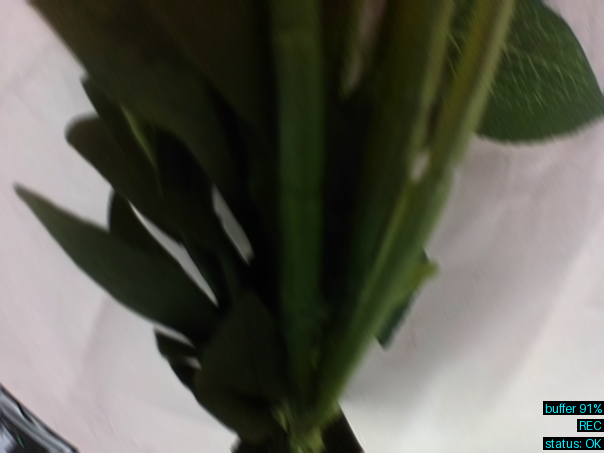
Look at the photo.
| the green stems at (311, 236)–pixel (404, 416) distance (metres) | 0.074 |
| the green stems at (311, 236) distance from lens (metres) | 0.060 |
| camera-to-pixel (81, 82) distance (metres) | 0.070 |
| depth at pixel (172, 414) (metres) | 0.124 |
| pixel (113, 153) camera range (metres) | 0.068 |
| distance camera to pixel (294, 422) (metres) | 0.073 |
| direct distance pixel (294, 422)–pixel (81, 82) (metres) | 0.107 |
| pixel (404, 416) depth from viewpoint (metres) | 0.089 |
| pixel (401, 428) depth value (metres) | 0.093 |
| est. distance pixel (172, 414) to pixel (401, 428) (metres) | 0.099 |
